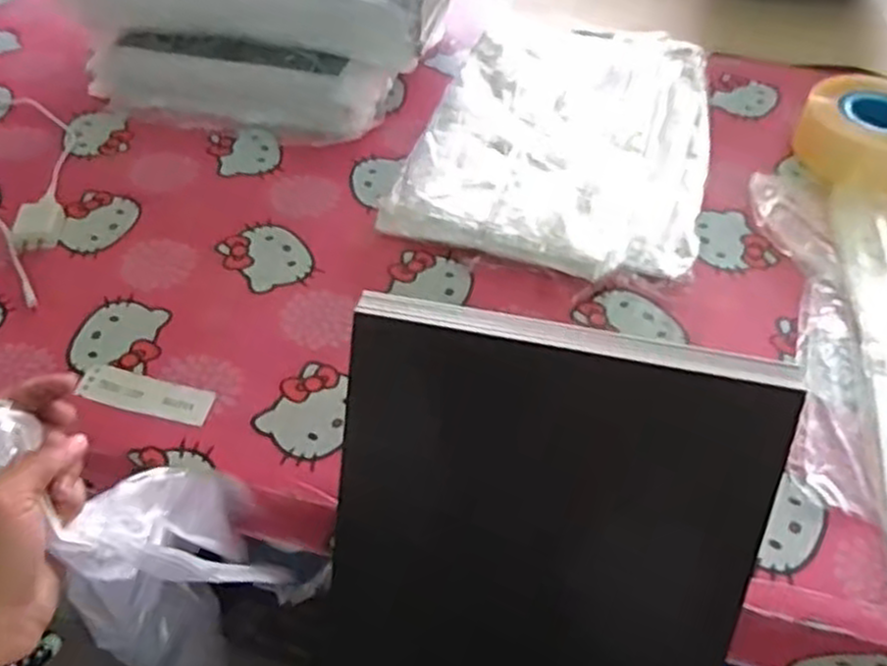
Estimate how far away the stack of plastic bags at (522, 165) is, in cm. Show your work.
Opposite edges: (380, 205), (702, 203)
Physical span ≈ 32.0 cm
Apparent span = √((702 - 380)² + (205 - 203)²) = 322 px
Focal length ≈ 760 px
Distance = focal length × physical span / apparent span = 760 × 32.0 / 322 = 75.5 cm
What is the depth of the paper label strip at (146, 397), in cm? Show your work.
Opposite edges: (79, 381), (210, 413)
Physical span ≈ 10.4 cm
Apparent span = √((210 - 79)² + (413 - 381)²) = 135 px
Distance = focal length × physical span / apparent span = 760 × 10.4 / 135 = 58.5 cm
